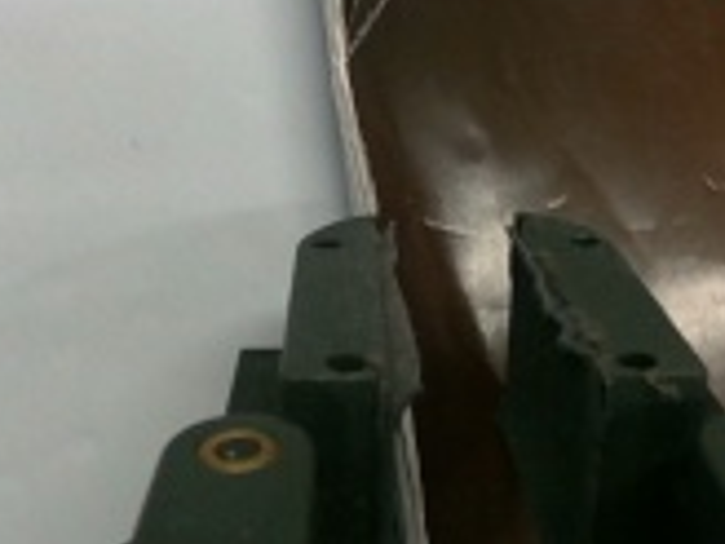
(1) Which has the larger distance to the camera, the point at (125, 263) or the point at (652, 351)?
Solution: point at (125, 263)
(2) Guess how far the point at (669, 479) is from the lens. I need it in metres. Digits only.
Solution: 0.075
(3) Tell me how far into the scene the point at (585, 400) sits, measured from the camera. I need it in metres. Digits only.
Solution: 0.077
